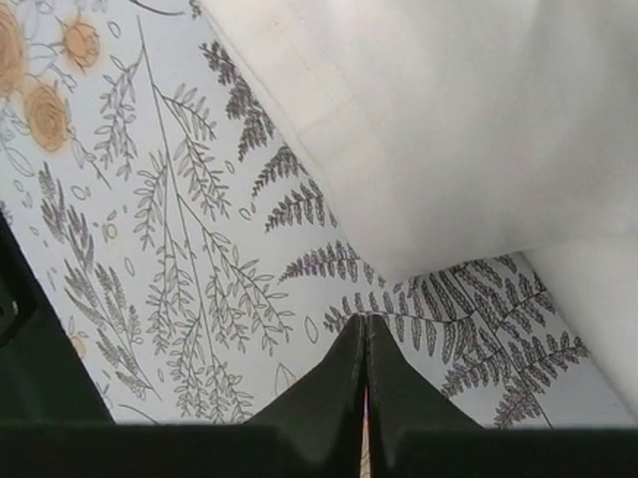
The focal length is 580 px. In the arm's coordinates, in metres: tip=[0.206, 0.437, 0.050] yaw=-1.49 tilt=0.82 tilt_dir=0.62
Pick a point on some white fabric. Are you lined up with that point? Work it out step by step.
White fabric: at (498, 73)
Spot straight below the gripper: (414, 301)
Error right in the picture ≈ 0.026 m
Error up in the picture ≈ 0.064 m
Picture right, in the arm's axes = (cos(yaw), sin(yaw)) = (cos(-1.49), sin(-1.49)) = (0.081, -0.997)
Picture up, in the arm's axes = (-sin(yaw), cos(yaw)) = (0.997, 0.081)
Move = error right × picture right + error up × picture up = 0.026 × (0.081, -0.997) + 0.064 × (0.997, 0.081) = (0.066, -0.021) m
Target = tip + move = (0.206, 0.437) + (0.066, -0.021) = (0.272, 0.416) m
Distance to move = √(0.066² + (-0.021)²) = 0.069 m
Lined up (within 0.02 m)? 0.069 ≥ 0.02, so no
